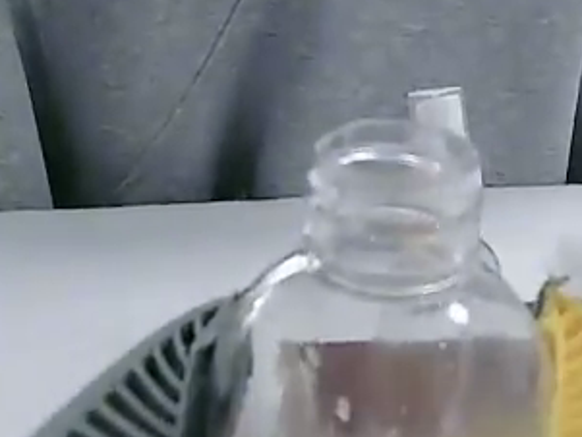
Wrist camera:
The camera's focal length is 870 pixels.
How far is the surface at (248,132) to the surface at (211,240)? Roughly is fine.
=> around 7 centimetres
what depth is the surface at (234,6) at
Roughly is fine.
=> around 46 centimetres
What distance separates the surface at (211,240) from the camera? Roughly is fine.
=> around 48 centimetres
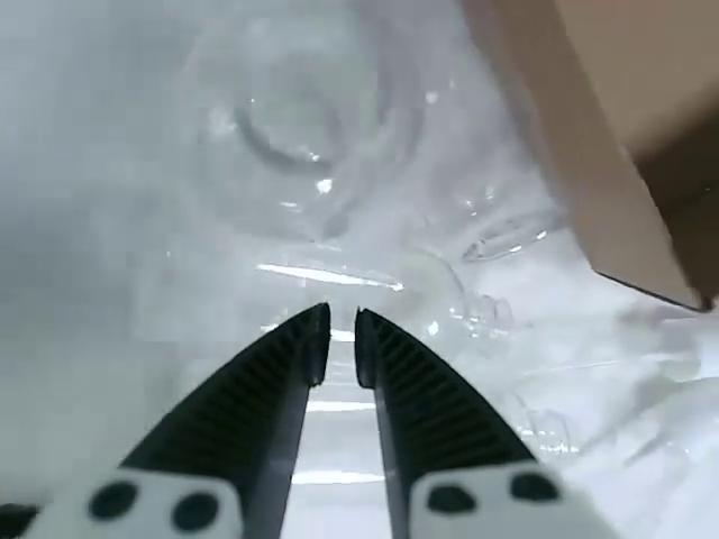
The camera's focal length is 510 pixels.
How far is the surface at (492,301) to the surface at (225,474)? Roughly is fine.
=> around 13 centimetres
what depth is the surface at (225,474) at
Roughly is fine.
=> around 8 centimetres
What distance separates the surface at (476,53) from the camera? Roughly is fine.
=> around 17 centimetres
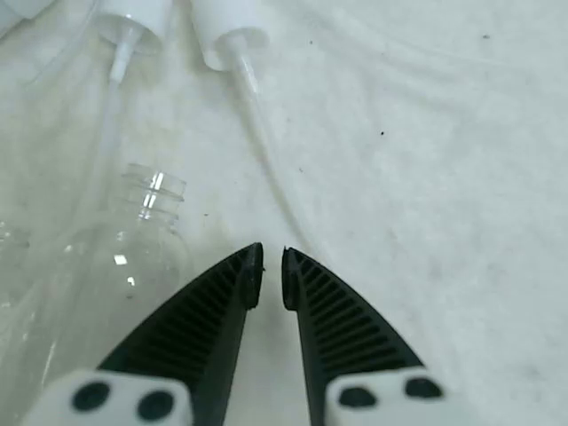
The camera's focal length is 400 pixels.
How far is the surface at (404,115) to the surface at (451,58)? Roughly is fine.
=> around 3 centimetres
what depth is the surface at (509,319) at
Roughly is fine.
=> around 15 centimetres
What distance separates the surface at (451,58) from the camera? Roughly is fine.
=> around 17 centimetres
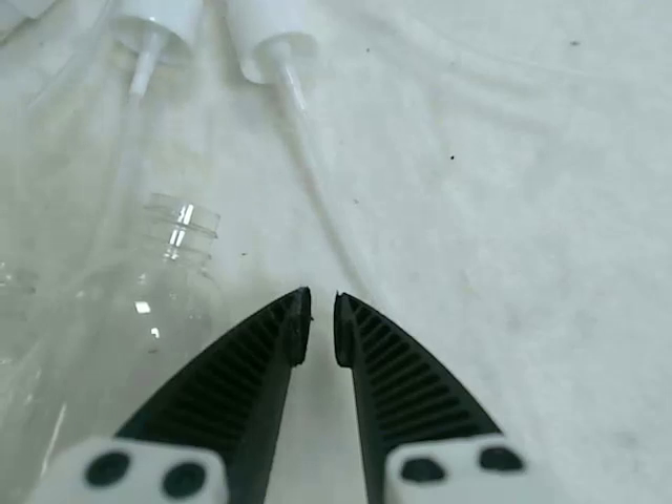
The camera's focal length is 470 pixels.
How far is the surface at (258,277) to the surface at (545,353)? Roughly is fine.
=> around 10 centimetres
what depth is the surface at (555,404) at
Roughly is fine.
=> around 15 centimetres
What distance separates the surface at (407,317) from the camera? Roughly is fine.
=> around 15 centimetres
